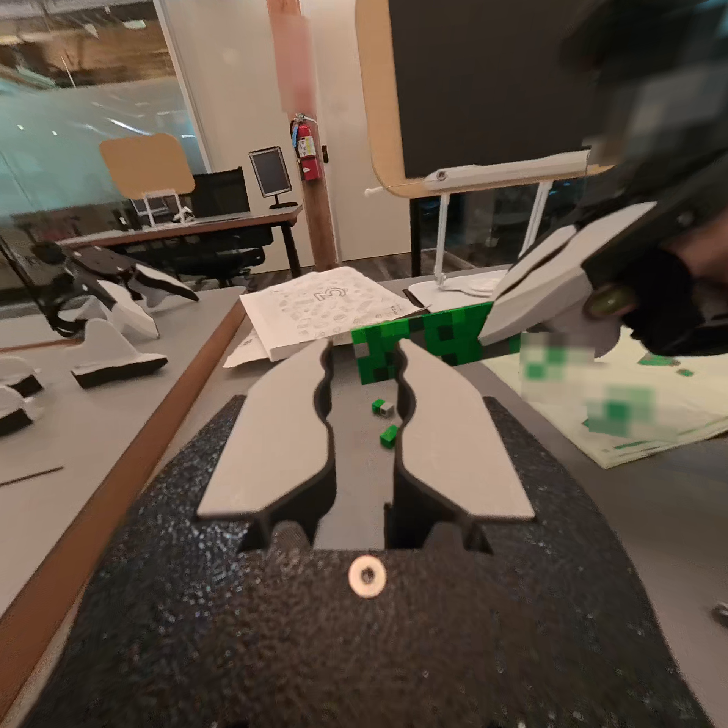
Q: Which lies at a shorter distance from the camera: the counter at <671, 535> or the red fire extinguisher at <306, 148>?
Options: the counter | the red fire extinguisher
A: the counter
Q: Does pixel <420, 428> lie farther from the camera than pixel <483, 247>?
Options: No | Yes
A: No
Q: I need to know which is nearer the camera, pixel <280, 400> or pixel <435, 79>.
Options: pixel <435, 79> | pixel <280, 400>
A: pixel <280, 400>
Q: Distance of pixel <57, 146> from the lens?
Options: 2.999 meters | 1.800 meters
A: 2.999 meters
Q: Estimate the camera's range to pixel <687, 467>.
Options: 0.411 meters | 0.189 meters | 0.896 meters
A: 0.189 meters
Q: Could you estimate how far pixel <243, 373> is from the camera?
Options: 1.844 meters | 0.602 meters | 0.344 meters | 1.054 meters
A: 0.344 meters
